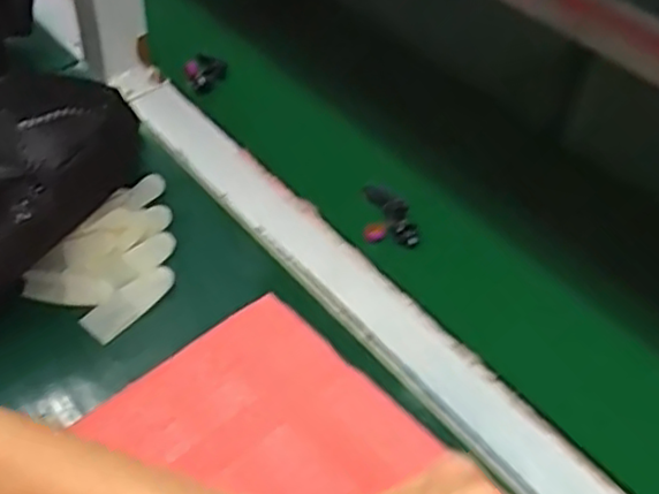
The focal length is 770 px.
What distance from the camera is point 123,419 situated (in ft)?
1.273

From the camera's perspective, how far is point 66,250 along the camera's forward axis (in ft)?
1.536

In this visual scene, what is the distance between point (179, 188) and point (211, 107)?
0.109 m

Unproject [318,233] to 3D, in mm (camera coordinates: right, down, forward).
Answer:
(-7, -9, 500)

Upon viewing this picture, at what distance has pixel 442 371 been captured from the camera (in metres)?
0.432

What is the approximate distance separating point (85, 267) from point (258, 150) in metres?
0.198

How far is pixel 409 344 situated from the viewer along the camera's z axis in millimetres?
443

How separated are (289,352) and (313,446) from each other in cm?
5.7

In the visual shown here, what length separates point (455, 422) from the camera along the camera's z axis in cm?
41.4

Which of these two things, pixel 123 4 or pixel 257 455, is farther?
pixel 123 4

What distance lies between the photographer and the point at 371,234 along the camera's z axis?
492 millimetres

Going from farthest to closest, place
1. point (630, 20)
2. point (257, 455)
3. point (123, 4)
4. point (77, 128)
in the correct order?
1. point (630, 20)
2. point (123, 4)
3. point (77, 128)
4. point (257, 455)

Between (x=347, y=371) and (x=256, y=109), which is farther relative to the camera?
(x=256, y=109)

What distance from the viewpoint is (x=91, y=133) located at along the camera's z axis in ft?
1.390

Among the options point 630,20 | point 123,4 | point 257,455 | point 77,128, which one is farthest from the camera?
point 630,20

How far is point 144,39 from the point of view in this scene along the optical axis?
0.600 m

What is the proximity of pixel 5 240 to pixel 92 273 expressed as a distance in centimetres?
6.7

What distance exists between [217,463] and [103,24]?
0.355 meters

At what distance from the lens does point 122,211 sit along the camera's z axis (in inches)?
19.00

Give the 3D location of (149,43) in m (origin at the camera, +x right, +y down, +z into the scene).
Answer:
(-0.142, -0.161, 0.601)

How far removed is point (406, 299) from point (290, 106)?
220 mm

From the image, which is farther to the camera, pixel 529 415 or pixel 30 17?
pixel 30 17

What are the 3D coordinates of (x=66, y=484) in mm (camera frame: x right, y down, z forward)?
(-97, 88, 274)
